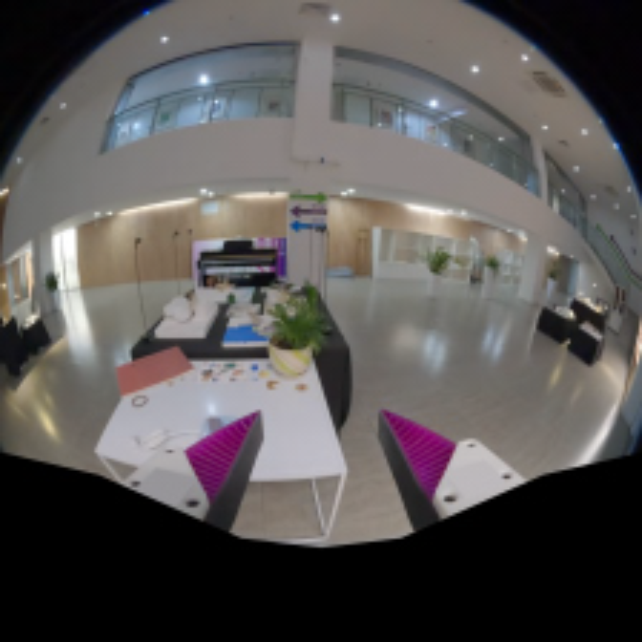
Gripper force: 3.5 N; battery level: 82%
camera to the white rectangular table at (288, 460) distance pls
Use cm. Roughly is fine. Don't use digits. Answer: sixty-one centimetres
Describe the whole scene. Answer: A gripper with two purple ridged fingers faces a white table in a large, bright hall with a shiny floor. Behind the white table is a table with a dark cloth holding assorted items, and a potted plant stands nearby. An upper level with glass railings runs above wood-toned walls in the background.
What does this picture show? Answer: It shows a wide fisheye view of a spacious indoor hall, with an open gripper in front of a white table and a potted plant.
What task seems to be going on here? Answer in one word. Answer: Unclear
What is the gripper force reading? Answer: 3.5 N
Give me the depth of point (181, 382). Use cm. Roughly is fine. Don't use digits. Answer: eighty-nine centimetres
